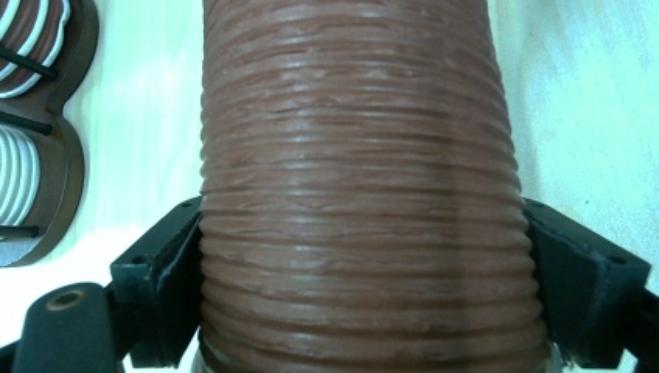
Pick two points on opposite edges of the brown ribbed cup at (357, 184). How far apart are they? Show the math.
True size: about 6.4 cm
Edges: (203, 184), (517, 186)
Apparent size = sqrt((517 - 203)^2 + (186 - 184)^2) = 314 px
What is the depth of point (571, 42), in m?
0.14
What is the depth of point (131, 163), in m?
0.20
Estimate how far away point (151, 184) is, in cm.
19.6
